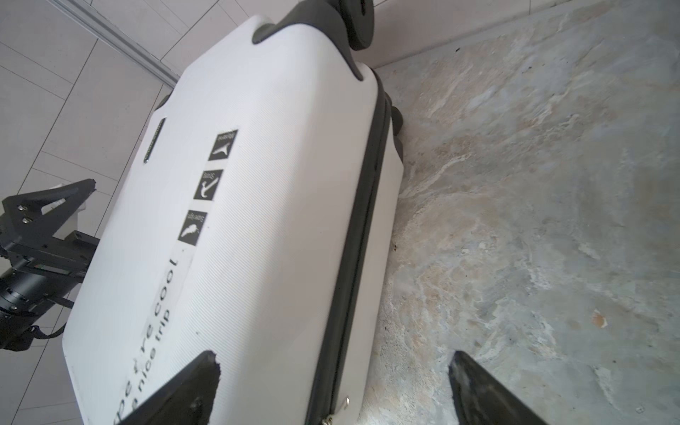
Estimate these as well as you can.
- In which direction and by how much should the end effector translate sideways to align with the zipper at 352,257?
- Right: 2 centimeters
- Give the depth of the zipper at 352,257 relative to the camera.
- 18 centimeters
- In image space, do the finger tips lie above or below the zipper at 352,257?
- Below
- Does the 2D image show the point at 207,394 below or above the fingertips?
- Below
